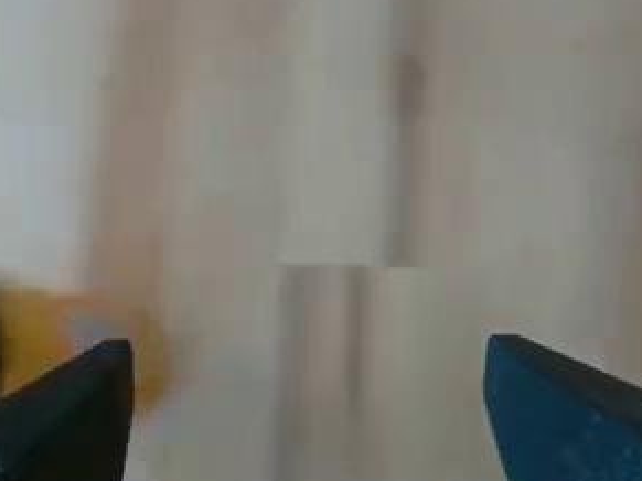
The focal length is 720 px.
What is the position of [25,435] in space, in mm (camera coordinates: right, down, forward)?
(-30, 20, 70)

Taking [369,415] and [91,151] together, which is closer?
[369,415]

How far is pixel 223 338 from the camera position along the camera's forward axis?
0.240 m

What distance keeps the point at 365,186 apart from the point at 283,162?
3.0 cm

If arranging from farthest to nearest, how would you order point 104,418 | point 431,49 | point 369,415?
point 431,49 > point 369,415 > point 104,418

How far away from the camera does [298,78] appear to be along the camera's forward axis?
0.836 ft

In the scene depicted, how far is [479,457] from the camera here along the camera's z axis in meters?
0.221

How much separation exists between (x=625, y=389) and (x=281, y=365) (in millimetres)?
157

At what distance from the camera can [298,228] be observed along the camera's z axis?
0.801ft

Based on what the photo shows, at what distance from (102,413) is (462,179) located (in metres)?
0.174

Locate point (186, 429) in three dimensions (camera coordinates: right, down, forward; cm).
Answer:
(-4.5, 6.3, 23.6)

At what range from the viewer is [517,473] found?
0.099m

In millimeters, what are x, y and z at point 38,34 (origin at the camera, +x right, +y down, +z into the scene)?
(-114, -83, 277)

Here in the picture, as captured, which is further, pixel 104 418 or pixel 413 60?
pixel 413 60

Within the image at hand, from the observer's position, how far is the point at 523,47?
9.63 inches

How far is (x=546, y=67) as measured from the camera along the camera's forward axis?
0.242 m

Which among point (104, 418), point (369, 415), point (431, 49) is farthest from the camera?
point (431, 49)

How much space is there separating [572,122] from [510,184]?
1.08 inches

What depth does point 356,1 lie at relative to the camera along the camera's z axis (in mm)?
257

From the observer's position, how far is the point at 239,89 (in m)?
0.258

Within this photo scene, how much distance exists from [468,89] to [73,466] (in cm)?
19.9

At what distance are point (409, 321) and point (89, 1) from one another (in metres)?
0.176
